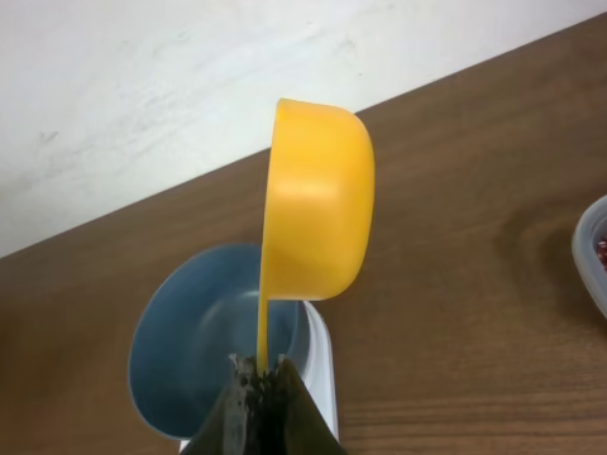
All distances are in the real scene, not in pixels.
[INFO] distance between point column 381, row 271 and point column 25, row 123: 551 millimeters.
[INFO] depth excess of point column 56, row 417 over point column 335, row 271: 392 millimeters.
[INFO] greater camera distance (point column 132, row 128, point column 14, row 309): Point column 14, row 309.
